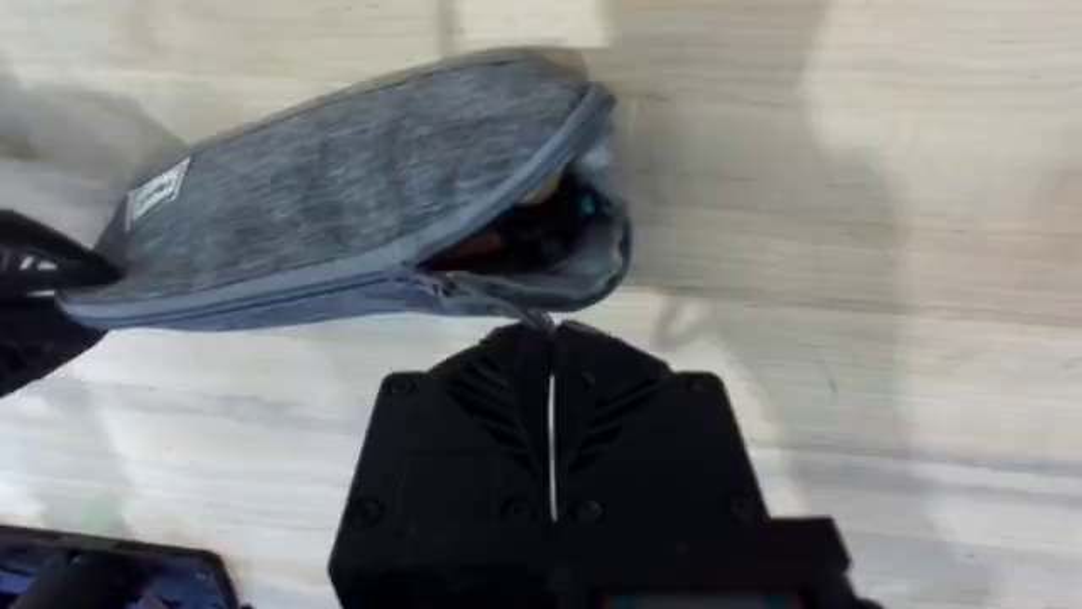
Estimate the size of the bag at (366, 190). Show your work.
True size ≈ 20.3 cm
Edge pixels: (125, 200), (606, 181)
Apparent size = √((606 − 125)² + (200 − 181)²) = 481 px
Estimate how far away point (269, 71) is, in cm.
26.5
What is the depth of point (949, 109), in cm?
23.9
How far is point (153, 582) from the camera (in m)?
0.456
